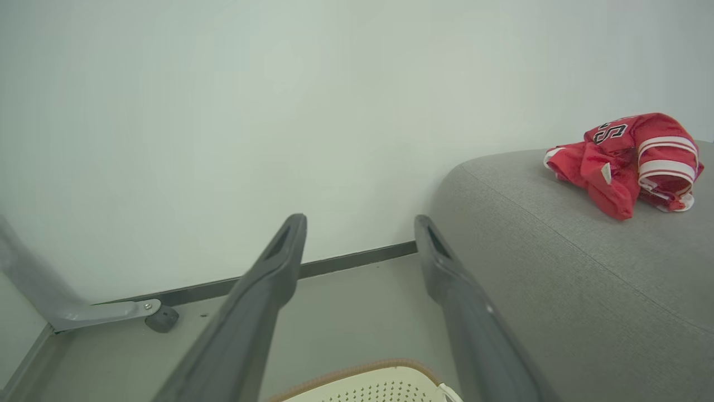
[request] Check whether point (438, 382) lies at a greater depth than point (429, 358).
[reply] no
[request] Given point (537, 85) and point (91, 47), return the one farther from the camera.
[reply] point (537, 85)
[request] is the camera less than 100 cm away from point (521, 111)
[reply] yes
[request] point (300, 165) further from lens than point (633, 329)
[reply] yes
